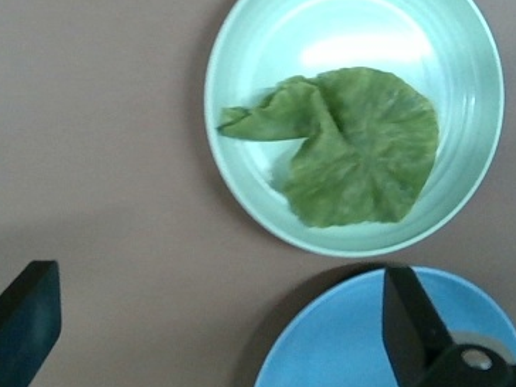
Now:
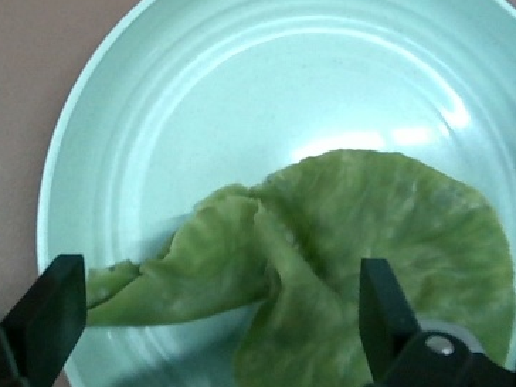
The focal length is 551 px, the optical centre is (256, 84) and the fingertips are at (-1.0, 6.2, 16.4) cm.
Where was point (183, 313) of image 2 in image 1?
[267, 137]
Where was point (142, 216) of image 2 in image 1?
[252, 84]
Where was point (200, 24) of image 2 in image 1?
out of view
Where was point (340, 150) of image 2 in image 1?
[362, 67]
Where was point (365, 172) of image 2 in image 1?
[372, 81]
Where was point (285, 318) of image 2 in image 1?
[319, 147]
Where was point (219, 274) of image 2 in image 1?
[288, 120]
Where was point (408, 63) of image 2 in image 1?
[406, 21]
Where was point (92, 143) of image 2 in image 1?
[233, 43]
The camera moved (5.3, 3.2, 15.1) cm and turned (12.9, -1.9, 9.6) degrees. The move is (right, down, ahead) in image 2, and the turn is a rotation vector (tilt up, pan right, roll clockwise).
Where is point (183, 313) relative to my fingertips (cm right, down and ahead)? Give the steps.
Same point in image 1: (267, 137)
Lens distortion: small
Without the rotation = (267, 137) rotated by (-12.9, 1.9, -9.6) degrees = (306, 262)
Parallax in x = 306 − 183 = 123 px
Pixels from centre = 306 − 256 = 50 px
Depth = (focal length × move right − pixels from centre × move ahead) ÷ parallax = (551 × 5.3 − 50 × 15.1) ÷ 123 = (2920.3 − 755) ÷ 123 = 2165.3 ÷ 123 = 17.6 cm
Right of the camera = (x − centre x) × depth ÷ focal length = (183 − 256) × 17.6 ÷ 551 = -2.3 cm
Down from the camera = (y − centre y) × depth ÷ focal length = (313 − 84) × 17.6 ÷ 551 = 7.3 cm
From the fingertips = (right, down, depth) − fingertips = (-2.3, 7.3, 17.6) − (-1.0, 6.2, 16.4) = (-1.3, 1.1, 1.2) cm
Between the fingers? maybe
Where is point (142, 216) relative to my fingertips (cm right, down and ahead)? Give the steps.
Same point in image 1: (252, 84)
Lens distortion: small
Without the rotation = (252, 84) rotated by (-12.9, 1.9, -9.6) degrees = (281, 209)
Parallax in x = 281 − 142 = 139 px
Pixels from centre = 281 − 256 = 25 px
Depth = (focal length × move right − pixels from centre × move ahead) ÷ parallax = (551 × 5.3 − 25 × 15.1) ÷ 139 = (2920.3 − 377.5) ÷ 139 = 2542.8 ÷ 139 = 18.3 cm
Right of the camera = (x − centre x) × depth ÷ focal length = (142 − 256) × 18.3 ÷ 551 = -3.8 cm
Down from the camera = (y − centre y) × depth ÷ focal length = (216 − 84) × 18.3 ÷ 551 = 4.4 cm
From the fingertips = (right, down, depth) − fingertips = (-3.8, 4.4, 18.3) − (-1.0, 6.2, 16.4) = (-2.8, -1.8, 1.9) cm
Between the fingers? no
